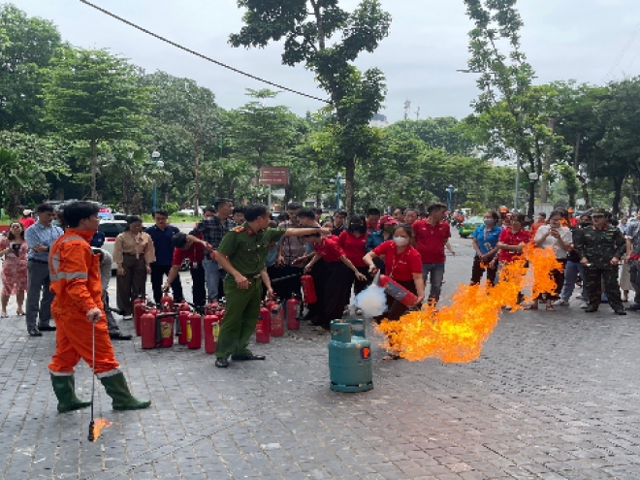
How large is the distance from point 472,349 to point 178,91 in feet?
174

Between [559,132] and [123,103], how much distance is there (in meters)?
31.0

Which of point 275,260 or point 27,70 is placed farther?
point 27,70

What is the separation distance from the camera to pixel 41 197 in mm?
44613

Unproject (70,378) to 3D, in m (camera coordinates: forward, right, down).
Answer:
(5.75, -2.17, 1.21)

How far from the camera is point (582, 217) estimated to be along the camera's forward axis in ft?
42.5

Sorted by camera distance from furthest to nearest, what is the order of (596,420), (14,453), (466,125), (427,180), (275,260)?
(427,180) → (466,125) → (275,260) → (596,420) → (14,453)

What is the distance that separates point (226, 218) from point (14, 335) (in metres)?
3.52

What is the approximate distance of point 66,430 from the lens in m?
5.33

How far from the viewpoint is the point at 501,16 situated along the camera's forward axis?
3139cm

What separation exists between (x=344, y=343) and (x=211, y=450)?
6.54 ft

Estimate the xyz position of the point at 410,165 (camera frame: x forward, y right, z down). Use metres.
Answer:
(51.48, 6.83, -5.64)

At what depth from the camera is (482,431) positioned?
18.0 feet

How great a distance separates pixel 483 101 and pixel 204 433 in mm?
29770

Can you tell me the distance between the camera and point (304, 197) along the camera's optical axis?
49.3 metres

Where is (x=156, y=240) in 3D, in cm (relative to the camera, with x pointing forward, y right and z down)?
(1053, -258, 2)

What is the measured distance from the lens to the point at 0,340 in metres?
8.73

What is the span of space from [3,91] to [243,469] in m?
48.0

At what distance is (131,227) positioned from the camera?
10.4 metres

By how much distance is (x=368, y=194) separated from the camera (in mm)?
46960

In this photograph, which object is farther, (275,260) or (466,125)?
(466,125)

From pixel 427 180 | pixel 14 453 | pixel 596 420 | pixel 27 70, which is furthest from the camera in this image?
pixel 427 180

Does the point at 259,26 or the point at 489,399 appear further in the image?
the point at 259,26
